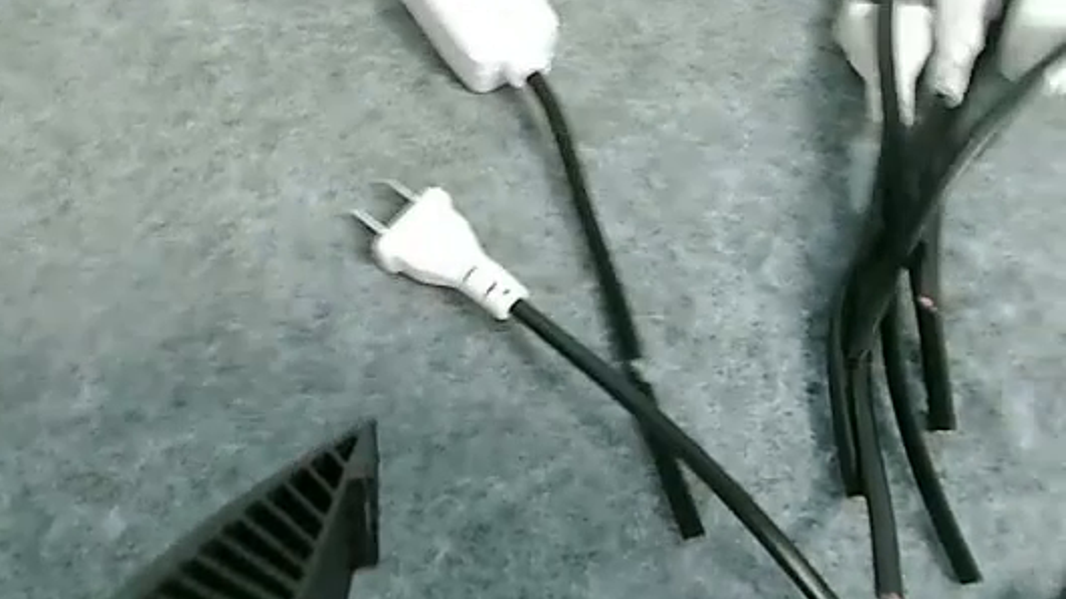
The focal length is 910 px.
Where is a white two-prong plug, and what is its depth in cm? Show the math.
Location: (429, 246)
Edge pixels: (398, 214), (503, 319)
Size in pixels = sqrt((503 - 398)^2 + (319 - 214)^2) = 148 px
Physical size: about 3.9 cm
Depth = focal length * physical size / size in pixels = 910 * 3.9 / 148 = 24.0 cm
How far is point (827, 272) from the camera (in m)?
0.230
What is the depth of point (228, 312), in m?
0.243
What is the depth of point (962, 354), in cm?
21.8
